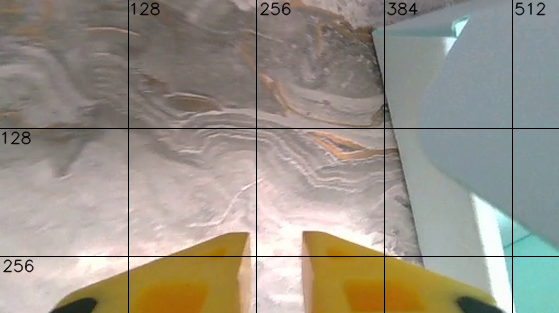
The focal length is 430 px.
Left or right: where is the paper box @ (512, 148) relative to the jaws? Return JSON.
{"value": "right"}
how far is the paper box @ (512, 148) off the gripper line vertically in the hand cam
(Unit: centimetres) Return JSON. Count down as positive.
{"down_cm": -3.6}
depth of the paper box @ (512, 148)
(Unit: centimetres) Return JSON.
{"value_cm": 6.5}
